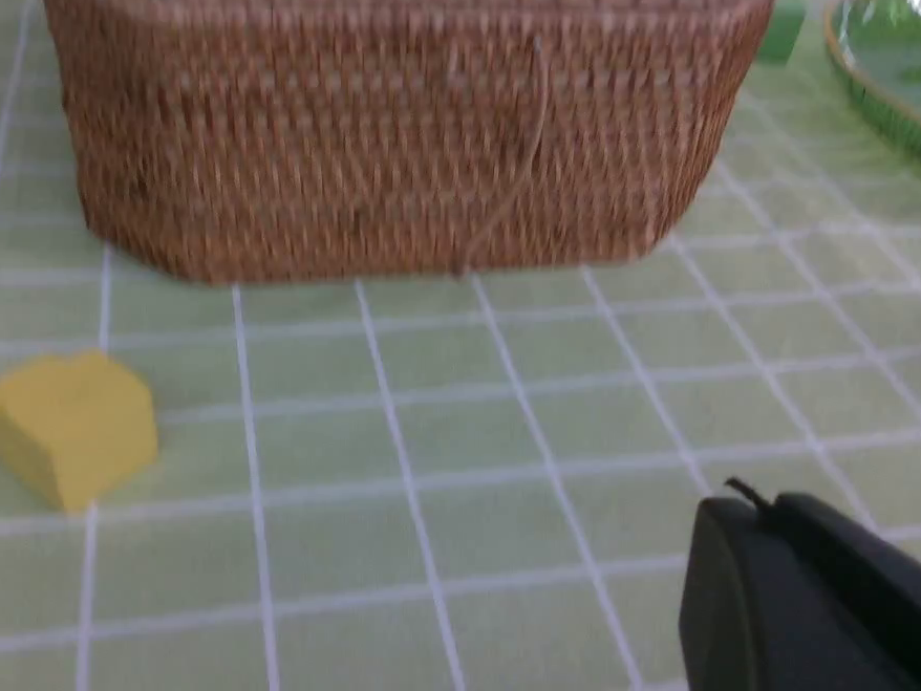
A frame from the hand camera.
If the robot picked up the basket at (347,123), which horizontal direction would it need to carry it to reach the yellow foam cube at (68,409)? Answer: left
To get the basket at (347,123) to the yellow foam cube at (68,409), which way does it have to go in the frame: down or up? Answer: down
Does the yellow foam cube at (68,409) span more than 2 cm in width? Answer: yes
